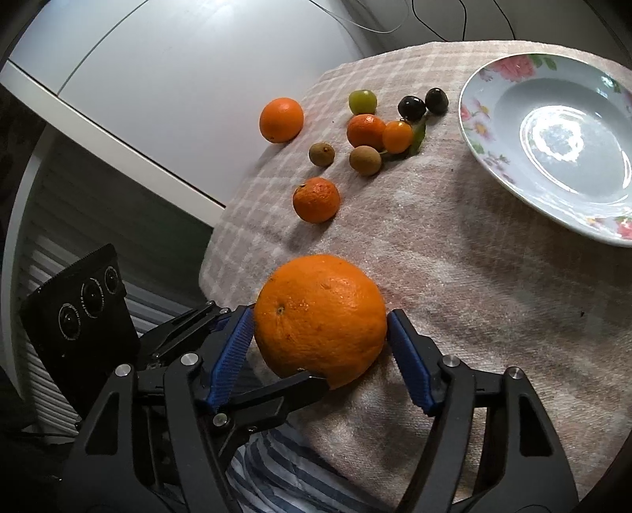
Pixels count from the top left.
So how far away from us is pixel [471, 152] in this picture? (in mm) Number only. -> 135
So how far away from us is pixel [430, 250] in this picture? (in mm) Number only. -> 129
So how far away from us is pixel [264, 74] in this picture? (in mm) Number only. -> 359
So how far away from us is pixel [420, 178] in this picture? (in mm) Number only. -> 155
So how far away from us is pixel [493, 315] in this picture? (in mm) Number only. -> 91
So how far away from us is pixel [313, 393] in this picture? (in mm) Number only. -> 97
